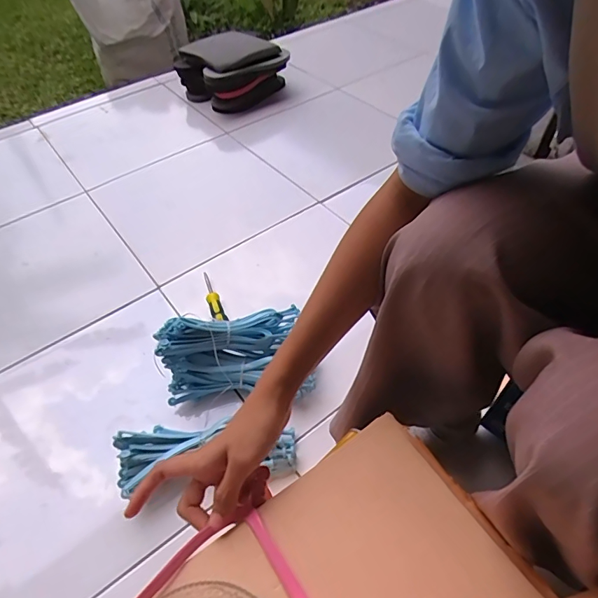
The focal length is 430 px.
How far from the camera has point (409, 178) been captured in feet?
1.094

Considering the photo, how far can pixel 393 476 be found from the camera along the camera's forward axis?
0.350m

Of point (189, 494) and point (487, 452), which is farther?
point (487, 452)

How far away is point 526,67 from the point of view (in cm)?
23.7

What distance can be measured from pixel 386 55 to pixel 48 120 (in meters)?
1.050

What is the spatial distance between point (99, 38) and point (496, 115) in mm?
1476

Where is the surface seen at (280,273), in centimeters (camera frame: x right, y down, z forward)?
(-3.8, -5.2, 87.2)

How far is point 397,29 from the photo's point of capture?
60.73 inches

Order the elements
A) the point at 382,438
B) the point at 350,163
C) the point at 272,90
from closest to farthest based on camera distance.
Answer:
the point at 382,438 → the point at 272,90 → the point at 350,163

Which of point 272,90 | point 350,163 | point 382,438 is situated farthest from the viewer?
point 350,163

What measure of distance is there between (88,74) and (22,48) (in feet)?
1.260

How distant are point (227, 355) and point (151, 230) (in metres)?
0.653

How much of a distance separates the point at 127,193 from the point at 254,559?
93.6 centimetres

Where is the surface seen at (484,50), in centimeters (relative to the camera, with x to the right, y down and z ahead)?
(10.5, -14.1, 24.4)

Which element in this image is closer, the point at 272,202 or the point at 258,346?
the point at 258,346

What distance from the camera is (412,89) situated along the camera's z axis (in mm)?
1463

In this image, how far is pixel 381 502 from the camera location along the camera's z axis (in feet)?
1.107

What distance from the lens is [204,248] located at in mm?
1333

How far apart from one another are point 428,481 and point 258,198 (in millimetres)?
1150

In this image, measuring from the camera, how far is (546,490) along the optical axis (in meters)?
0.222

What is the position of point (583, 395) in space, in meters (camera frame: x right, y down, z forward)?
(0.141, 0.048, 0.213)

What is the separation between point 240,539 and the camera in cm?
32.8

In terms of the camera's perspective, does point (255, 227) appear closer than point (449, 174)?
No
